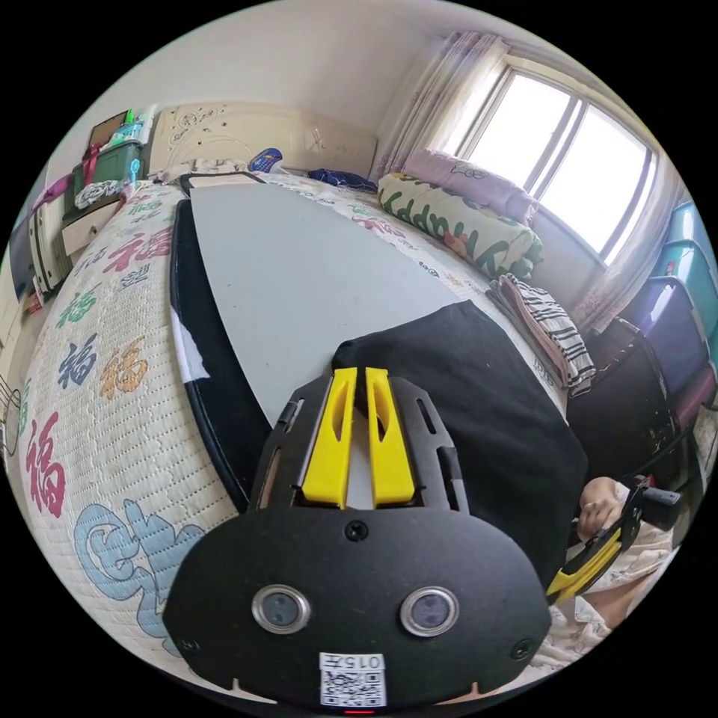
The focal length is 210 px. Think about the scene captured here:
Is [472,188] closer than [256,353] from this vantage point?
No

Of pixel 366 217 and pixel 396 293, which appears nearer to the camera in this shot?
pixel 396 293

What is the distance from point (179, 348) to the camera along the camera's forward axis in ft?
0.813

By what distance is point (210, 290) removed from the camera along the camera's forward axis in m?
0.332

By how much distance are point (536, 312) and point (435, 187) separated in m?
1.338

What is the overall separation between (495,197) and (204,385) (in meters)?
1.915

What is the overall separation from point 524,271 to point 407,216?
101.9cm

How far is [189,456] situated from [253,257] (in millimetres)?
455

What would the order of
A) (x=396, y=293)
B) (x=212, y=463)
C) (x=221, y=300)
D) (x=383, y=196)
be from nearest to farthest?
(x=212, y=463) < (x=221, y=300) < (x=396, y=293) < (x=383, y=196)

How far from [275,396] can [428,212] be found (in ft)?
5.712

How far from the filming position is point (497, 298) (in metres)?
0.900

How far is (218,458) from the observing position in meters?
0.196

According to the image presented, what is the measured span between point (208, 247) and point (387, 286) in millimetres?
501

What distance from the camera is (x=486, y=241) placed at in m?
1.125

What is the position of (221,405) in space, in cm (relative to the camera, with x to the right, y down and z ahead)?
(-17.9, 5.1, 23.2)

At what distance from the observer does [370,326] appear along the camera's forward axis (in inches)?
16.16

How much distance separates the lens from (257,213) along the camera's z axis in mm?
650

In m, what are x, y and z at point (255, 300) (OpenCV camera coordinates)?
(-0.198, -0.121, 0.353)

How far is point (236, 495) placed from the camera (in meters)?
0.182

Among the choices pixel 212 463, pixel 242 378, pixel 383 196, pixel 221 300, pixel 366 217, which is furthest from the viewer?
pixel 383 196

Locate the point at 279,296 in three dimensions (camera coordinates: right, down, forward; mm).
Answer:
(-160, -134, 379)

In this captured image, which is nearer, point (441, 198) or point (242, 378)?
point (242, 378)

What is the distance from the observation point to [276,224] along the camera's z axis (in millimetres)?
618
